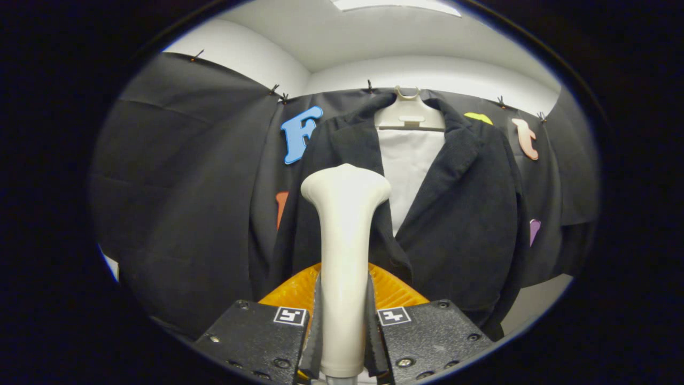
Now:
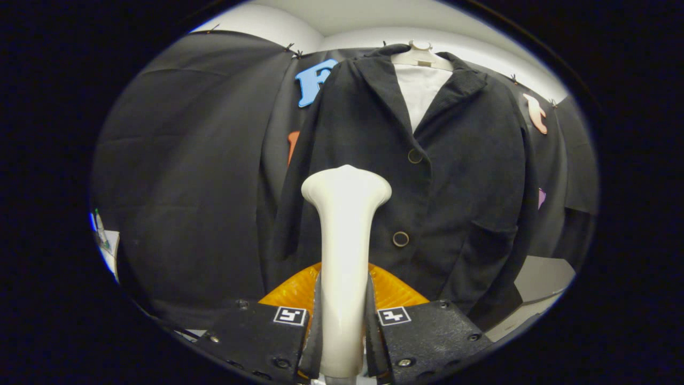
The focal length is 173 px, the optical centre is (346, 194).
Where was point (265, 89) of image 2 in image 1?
[252, 139]
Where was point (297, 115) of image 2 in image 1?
[284, 173]
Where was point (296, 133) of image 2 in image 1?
[284, 194]
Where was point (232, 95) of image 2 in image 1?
[219, 145]
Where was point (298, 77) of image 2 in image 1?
[283, 127]
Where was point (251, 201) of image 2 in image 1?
[242, 259]
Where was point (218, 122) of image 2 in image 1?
[206, 176]
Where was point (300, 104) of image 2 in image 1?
[286, 160]
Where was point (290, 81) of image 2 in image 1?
[276, 131]
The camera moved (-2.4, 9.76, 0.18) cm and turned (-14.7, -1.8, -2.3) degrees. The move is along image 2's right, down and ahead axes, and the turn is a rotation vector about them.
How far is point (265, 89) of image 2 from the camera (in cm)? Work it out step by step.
Same point in image 1: (252, 139)
Lens distortion: too large to triangulate
Depth by eye: about 62.1 cm
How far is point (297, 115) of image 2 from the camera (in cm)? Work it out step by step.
Same point in image 1: (284, 173)
Lens distortion: too large to triangulate
Depth by eye: about 73.5 cm
